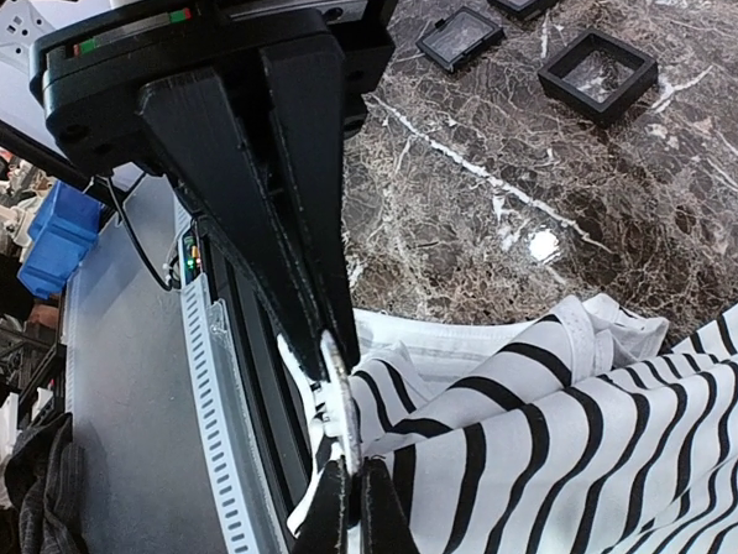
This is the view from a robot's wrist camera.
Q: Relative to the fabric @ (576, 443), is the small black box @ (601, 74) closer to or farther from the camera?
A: farther
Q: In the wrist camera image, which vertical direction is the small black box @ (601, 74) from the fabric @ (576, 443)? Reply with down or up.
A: up
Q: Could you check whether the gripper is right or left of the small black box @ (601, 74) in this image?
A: left
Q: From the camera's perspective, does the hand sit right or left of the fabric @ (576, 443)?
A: left
